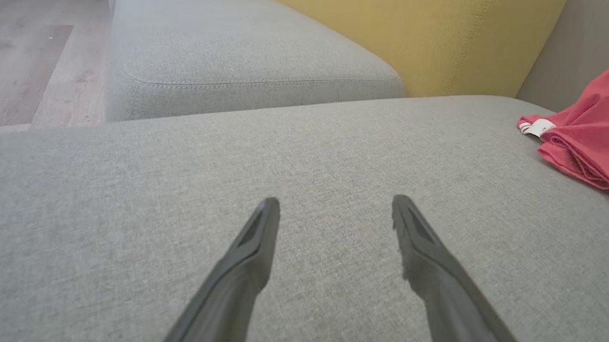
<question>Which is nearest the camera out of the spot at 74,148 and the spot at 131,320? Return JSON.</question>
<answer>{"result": "spot at 131,320"}</answer>
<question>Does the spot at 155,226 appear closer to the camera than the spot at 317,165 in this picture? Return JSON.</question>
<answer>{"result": true}</answer>
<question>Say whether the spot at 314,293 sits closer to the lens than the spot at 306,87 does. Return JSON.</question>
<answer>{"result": true}</answer>
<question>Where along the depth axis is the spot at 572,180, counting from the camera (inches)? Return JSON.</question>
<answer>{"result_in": 9.7}</answer>
